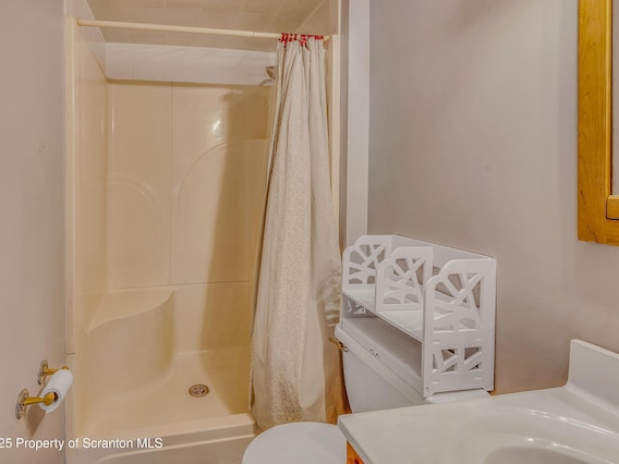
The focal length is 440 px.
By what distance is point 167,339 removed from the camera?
8.36 feet

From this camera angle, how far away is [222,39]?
250 cm

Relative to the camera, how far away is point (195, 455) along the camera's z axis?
1.73m

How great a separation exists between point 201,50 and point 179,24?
0.24m

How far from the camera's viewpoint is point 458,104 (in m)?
1.27

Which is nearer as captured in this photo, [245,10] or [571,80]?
[571,80]

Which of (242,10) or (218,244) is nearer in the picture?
(242,10)

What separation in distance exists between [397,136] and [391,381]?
0.88 meters

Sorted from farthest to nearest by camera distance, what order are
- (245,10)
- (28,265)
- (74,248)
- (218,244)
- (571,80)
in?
(218,244)
(245,10)
(74,248)
(28,265)
(571,80)

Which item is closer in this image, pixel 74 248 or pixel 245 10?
pixel 74 248

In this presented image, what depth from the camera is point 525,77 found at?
39.7 inches

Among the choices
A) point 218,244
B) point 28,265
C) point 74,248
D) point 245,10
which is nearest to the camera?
point 28,265

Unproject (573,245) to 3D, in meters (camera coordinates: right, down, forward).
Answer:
(0.53, 0.03, 0.87)

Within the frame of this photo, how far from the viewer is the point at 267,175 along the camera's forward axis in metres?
1.82

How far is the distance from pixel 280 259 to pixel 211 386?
1.11 metres

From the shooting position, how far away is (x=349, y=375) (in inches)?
58.4

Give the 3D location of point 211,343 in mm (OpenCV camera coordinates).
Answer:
(-608, 698, 2766)

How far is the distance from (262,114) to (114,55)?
886mm

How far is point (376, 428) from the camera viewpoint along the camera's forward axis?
70 centimetres

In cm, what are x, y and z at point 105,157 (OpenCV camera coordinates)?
(-113, -41, 246)

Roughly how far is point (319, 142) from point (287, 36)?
0.46 meters

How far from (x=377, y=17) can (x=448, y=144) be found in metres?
0.76

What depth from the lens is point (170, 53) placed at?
2.61 metres
